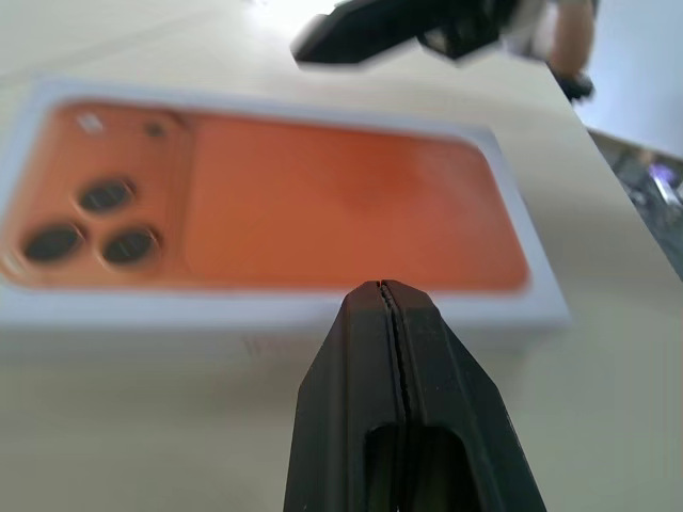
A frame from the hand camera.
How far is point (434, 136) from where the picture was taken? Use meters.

Approximately 0.182 meters.

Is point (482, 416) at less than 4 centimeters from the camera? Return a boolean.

false

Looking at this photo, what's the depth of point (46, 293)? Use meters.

The camera is 0.105 meters from point (46, 293).

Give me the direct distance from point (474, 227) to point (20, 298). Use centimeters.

It's about 13.6 centimeters.

